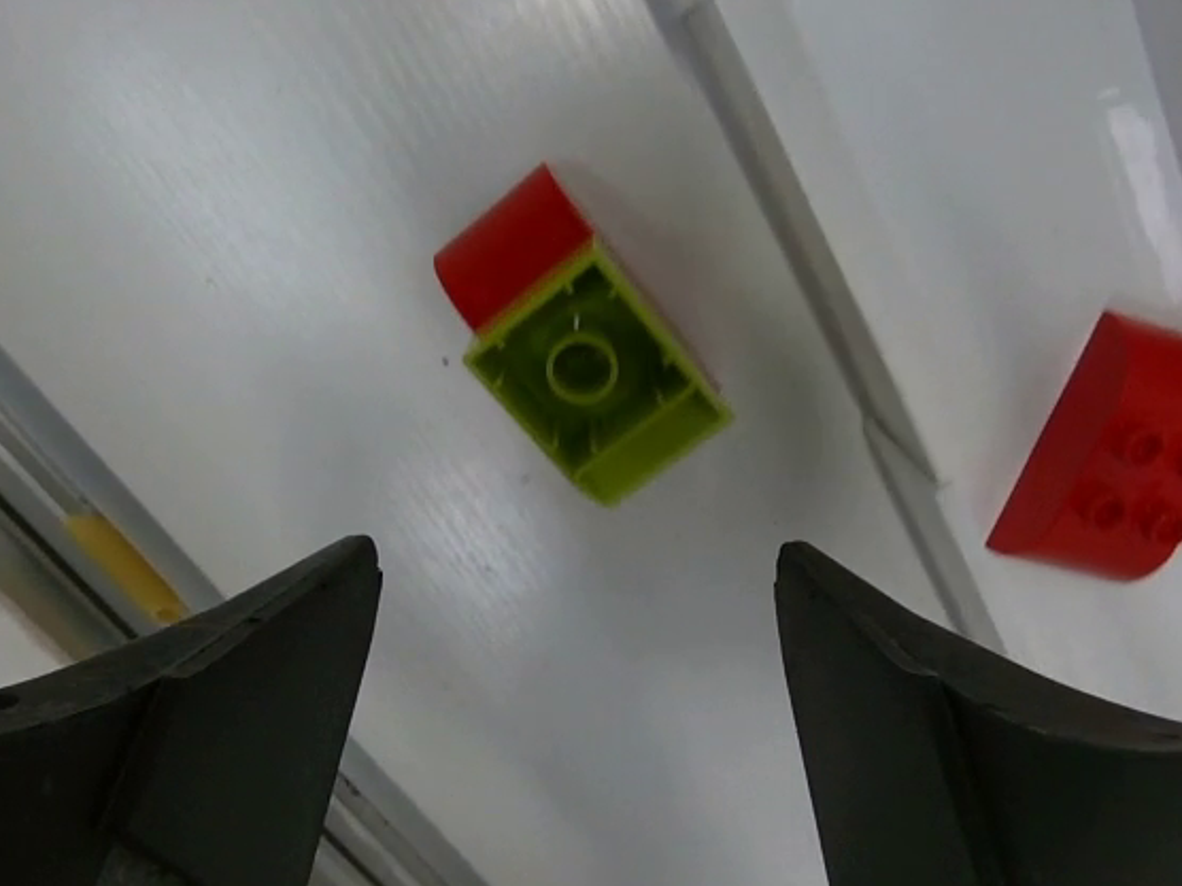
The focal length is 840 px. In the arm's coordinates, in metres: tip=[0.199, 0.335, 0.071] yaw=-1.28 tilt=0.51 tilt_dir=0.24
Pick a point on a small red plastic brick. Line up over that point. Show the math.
Small red plastic brick: pixel (1146, 426)
Going straight down, the gripper lands at: (576, 445)
Error right in the picture ≈ 0.124 m
Error up in the picture ≈ 0.013 m
Picture right, in the arm's axes = (cos(yaw), sin(yaw)) = (cos(-1.28), sin(-1.28)) = (0.287, -0.958)
Picture up, in the arm's axes = (-sin(yaw), cos(yaw)) = (0.958, 0.287)
Move = error right × picture right + error up × picture up = 0.124 × (0.287, -0.958) + 0.013 × (0.958, 0.287) = (0.048, -0.115) m
Target = tip + move = (0.199, 0.335) + (0.048, -0.115) = (0.247, 0.220) m
Distance to move = √(0.048² + (-0.115)²) = 0.125 m
Already lined up (within 0.02 m)? 0.125 ≥ 0.02, so no
